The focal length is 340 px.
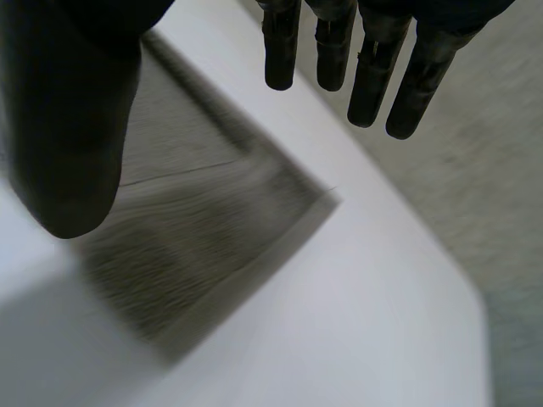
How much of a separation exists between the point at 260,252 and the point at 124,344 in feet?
0.444

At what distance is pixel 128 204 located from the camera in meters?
0.232

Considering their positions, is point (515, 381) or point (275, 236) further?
point (515, 381)

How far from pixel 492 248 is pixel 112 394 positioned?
62.0 cm

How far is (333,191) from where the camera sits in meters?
0.446

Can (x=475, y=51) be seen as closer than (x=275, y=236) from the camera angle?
No

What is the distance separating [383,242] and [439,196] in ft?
0.685

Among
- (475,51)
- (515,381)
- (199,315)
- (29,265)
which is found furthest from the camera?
(515,381)

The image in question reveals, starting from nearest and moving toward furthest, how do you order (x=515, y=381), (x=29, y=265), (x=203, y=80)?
(x=29, y=265), (x=203, y=80), (x=515, y=381)

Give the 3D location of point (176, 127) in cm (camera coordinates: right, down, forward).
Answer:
(-8.7, -6.9, 31.7)

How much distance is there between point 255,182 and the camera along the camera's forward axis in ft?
1.140

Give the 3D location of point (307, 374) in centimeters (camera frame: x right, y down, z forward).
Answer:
(2.9, 12.8, 24.6)

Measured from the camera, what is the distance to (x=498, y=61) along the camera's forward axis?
19.38 inches

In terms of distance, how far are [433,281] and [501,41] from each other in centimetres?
36.7

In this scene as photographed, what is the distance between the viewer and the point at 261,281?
0.269 meters

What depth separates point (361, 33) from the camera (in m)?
0.573

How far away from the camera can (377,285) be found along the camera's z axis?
0.383 m

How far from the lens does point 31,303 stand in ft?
0.535

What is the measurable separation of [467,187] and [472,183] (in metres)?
0.010

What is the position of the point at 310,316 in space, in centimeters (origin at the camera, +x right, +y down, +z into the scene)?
(3.5, 9.8, 28.1)

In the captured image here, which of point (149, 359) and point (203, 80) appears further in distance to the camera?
point (203, 80)

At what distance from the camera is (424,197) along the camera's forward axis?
0.605 meters

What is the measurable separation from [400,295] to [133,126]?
34.8cm
